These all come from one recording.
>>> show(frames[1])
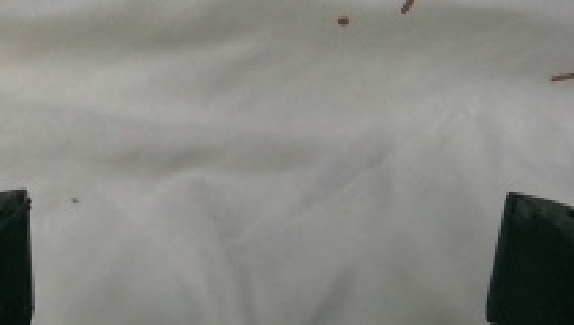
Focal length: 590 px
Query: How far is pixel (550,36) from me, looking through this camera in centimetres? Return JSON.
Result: {"value_cm": 16.5}
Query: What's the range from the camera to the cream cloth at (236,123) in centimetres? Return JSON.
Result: {"value_cm": 15.0}
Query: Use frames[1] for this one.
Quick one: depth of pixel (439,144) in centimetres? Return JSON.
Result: {"value_cm": 14.7}
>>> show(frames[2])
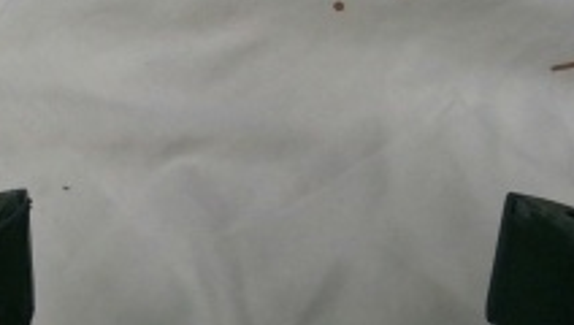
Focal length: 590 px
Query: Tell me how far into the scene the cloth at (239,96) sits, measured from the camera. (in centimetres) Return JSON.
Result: {"value_cm": 15.0}
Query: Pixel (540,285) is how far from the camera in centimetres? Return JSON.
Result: {"value_cm": 8.6}
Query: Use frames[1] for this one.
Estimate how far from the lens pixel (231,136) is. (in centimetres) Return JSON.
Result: {"value_cm": 14.7}
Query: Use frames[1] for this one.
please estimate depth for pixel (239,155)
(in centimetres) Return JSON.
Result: {"value_cm": 14.5}
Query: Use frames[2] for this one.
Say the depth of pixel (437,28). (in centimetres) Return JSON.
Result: {"value_cm": 16.2}
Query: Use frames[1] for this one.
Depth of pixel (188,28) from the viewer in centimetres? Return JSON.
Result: {"value_cm": 16.6}
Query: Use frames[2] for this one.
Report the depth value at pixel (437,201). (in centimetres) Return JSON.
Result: {"value_cm": 13.6}
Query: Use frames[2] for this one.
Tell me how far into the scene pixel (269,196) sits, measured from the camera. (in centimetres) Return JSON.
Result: {"value_cm": 13.5}
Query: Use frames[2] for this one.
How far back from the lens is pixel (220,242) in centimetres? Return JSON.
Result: {"value_cm": 12.9}
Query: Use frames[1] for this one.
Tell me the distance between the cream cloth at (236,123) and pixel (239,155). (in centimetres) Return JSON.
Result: {"value_cm": 1.0}
